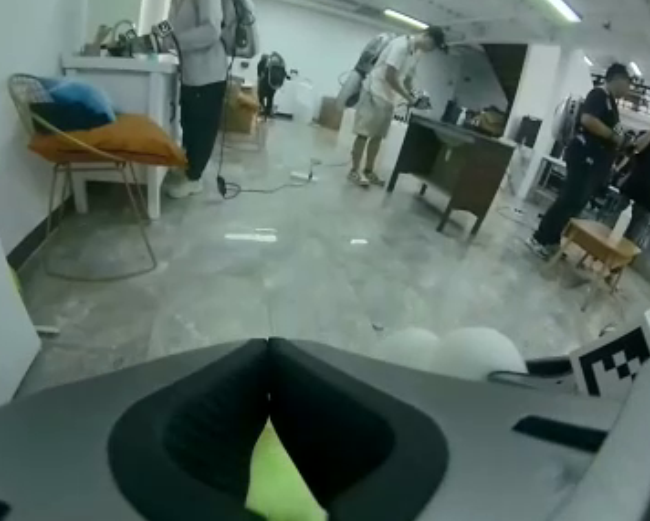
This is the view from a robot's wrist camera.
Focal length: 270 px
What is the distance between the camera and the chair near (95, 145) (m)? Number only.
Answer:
0.600
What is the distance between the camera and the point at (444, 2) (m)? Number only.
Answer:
3.671
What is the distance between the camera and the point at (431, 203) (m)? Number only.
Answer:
2.730
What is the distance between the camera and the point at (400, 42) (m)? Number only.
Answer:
1.934
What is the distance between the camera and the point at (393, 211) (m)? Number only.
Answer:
2.278
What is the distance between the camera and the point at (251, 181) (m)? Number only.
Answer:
2.054
